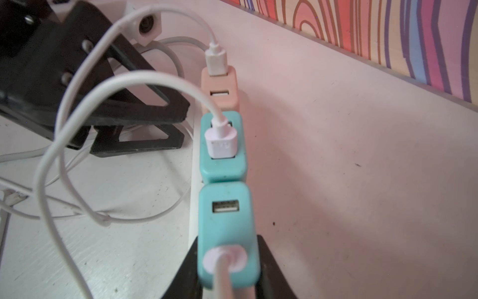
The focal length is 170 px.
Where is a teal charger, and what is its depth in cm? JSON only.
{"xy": [226, 213], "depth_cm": 7.3}
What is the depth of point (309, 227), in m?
0.133
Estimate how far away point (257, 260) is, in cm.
6.5
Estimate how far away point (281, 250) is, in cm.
12.7
